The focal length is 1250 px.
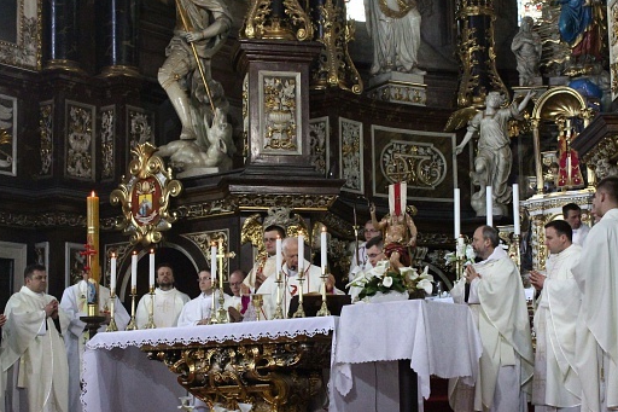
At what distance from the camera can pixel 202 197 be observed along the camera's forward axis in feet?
48.9

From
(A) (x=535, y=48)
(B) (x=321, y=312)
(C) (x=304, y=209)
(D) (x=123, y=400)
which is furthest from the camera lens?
(A) (x=535, y=48)

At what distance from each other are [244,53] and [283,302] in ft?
19.2

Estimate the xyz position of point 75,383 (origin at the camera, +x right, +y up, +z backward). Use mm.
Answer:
(-2427, -1844, -12999)

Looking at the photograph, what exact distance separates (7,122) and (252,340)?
7.57m

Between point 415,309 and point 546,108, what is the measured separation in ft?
26.7

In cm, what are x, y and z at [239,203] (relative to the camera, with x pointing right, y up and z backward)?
(-80, 3, -1441)

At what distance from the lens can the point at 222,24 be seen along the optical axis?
1586 cm

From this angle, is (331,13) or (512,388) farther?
(331,13)

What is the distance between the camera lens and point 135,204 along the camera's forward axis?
596 inches

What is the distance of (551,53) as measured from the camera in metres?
17.4

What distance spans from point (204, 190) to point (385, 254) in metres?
4.48

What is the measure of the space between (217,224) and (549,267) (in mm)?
5338

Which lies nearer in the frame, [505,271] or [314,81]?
[505,271]

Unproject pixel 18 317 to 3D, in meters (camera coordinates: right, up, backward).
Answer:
(-2.70, -1.03, -11.63)

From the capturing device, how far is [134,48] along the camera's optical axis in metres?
16.5

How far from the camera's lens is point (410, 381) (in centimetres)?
849

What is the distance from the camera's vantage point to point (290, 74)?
15068 mm

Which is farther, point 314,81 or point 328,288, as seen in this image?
point 314,81

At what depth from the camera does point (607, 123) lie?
37.3 ft

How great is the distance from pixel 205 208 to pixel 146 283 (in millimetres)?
1336

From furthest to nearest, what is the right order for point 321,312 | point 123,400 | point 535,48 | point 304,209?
point 535,48 → point 304,209 → point 123,400 → point 321,312

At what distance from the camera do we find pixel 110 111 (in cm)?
1626
